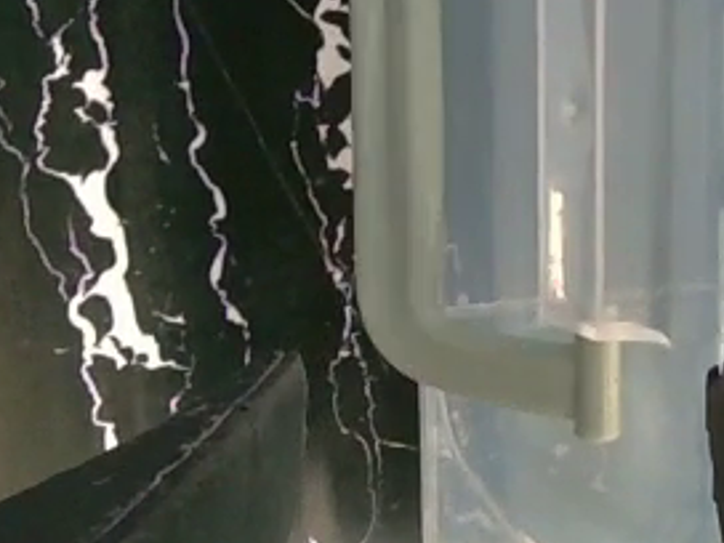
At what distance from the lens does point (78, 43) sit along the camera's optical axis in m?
0.303

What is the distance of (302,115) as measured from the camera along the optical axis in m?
0.355

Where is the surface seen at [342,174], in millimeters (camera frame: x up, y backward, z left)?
(34, -370, 6)

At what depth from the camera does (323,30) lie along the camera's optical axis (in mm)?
357

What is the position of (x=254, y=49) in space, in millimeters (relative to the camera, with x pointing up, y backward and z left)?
(72, -340, 34)

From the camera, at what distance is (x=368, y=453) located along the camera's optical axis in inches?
15.39

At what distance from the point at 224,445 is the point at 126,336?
217 millimetres

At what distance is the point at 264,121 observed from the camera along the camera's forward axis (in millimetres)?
346

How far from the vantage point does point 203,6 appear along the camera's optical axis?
0.326 m

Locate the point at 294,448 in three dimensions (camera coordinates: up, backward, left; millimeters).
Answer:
(-25, -149, 9)

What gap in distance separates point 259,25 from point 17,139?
0.087 m

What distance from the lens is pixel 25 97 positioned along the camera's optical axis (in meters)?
0.295

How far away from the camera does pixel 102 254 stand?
1.032 feet

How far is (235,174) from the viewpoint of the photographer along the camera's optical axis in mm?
341

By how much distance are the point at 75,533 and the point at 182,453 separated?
0.81 inches
